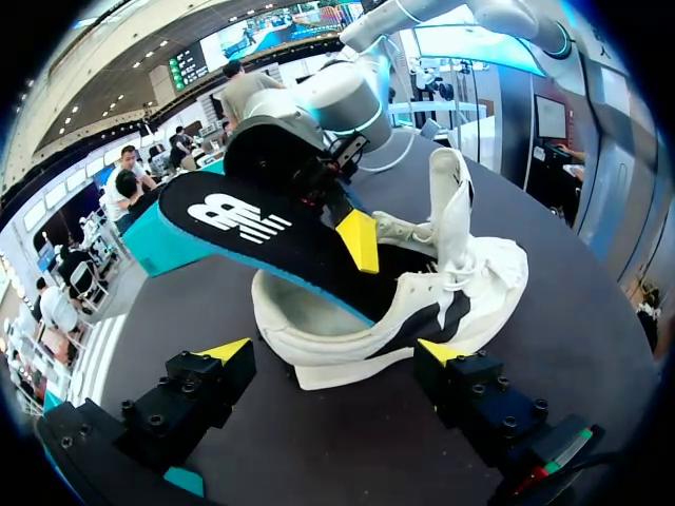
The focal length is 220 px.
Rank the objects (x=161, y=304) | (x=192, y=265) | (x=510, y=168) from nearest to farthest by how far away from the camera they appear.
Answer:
(x=161, y=304) → (x=192, y=265) → (x=510, y=168)

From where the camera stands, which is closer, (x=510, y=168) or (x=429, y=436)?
(x=429, y=436)

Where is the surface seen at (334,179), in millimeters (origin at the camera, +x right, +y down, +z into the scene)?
(0, -65, 176)

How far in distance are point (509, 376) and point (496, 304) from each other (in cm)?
8.0

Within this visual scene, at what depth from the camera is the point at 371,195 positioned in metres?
0.457

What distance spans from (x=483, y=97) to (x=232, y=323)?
324.7 cm

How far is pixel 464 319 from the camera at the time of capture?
0.159 m

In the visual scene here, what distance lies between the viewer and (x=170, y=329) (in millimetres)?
291

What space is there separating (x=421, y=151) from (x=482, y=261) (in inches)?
23.80

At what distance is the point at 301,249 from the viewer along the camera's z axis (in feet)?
0.417

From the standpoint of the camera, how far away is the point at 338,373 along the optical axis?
0.610 feet

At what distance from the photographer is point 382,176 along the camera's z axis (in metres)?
0.522

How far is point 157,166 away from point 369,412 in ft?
24.226

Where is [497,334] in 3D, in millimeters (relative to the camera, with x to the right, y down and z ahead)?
(172, 81, 181)

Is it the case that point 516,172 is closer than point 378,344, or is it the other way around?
point 378,344

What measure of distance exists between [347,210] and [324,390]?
0.551ft

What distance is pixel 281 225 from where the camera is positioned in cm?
13.4

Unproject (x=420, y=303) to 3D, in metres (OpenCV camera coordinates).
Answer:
(0.057, 0.030, 0.141)

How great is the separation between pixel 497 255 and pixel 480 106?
8.507ft

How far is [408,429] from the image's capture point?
143mm

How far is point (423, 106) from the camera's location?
1.742 metres

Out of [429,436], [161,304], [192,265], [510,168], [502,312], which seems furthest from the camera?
[510,168]

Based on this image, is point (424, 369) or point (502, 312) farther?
point (502, 312)
